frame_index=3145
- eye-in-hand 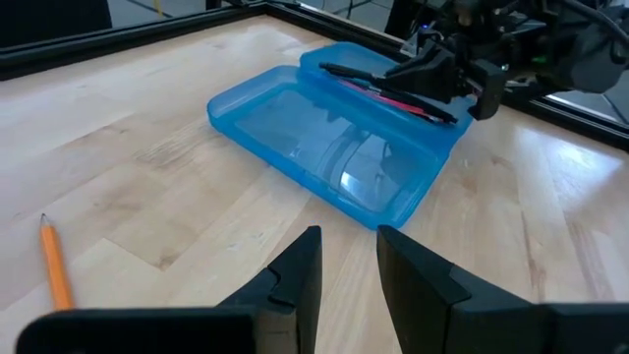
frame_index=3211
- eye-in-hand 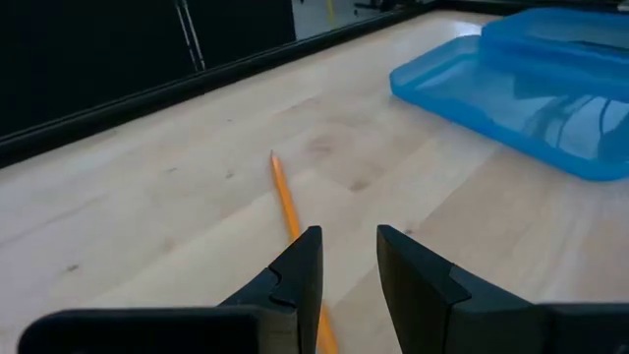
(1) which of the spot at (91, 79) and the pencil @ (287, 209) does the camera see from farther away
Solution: The spot at (91, 79), I'd say.
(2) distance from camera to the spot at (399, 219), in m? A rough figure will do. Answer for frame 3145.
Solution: Around 0.26 m.
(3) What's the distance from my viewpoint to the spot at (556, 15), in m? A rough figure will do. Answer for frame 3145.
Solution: It's roughly 0.29 m from the lens.
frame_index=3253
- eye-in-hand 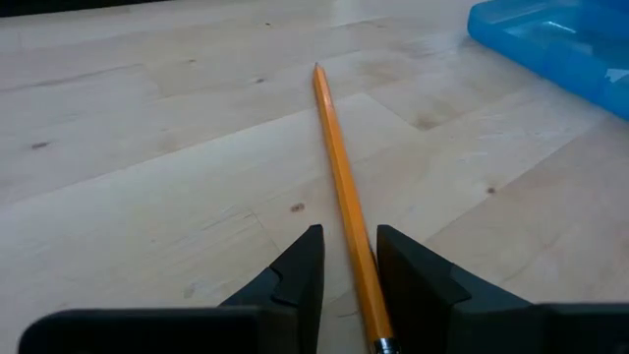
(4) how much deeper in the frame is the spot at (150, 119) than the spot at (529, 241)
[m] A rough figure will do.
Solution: That's about 0.03 m.
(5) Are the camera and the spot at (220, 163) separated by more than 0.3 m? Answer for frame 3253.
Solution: No.
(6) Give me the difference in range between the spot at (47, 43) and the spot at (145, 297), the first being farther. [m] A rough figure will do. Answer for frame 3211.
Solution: Roughly 1.13 m farther from the camera.
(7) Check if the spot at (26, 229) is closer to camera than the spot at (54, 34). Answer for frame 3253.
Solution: Yes.
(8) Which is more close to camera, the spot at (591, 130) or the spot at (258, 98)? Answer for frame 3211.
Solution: The spot at (591, 130), it seems.
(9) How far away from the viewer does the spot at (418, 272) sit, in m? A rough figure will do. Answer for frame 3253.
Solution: Approximately 0.07 m.
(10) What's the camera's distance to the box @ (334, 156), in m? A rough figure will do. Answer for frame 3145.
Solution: 0.32 m from the camera.
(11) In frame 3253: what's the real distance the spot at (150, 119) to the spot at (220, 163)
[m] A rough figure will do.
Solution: About 0.05 m apart.
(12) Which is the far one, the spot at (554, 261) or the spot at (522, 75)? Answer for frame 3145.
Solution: The spot at (522, 75), by depth.
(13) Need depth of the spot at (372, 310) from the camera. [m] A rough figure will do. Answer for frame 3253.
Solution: Maybe 0.09 m.
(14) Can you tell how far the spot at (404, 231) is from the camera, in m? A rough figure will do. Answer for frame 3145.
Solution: Close to 0.26 m.
